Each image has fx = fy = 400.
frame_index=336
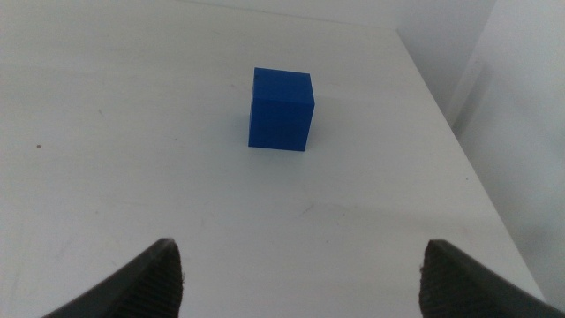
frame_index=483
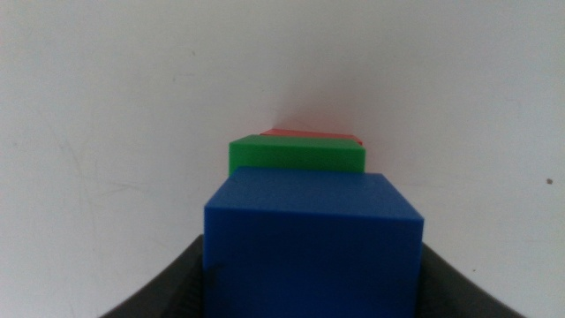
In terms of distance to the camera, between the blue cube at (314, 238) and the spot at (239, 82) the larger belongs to the spot at (239, 82).
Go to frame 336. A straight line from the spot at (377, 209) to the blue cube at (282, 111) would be 0.110 m long.
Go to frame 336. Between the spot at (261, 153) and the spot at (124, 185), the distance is 0.113 m.
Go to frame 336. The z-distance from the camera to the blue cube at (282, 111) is 0.330 m.
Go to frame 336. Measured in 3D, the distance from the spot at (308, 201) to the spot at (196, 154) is 0.099 m.
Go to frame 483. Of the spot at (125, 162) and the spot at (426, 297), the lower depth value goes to the spot at (426, 297).
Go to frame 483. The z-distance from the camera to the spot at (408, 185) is 0.236 m.
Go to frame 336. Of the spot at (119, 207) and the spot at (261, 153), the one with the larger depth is the spot at (261, 153).
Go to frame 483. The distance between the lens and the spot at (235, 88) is 0.237 m.
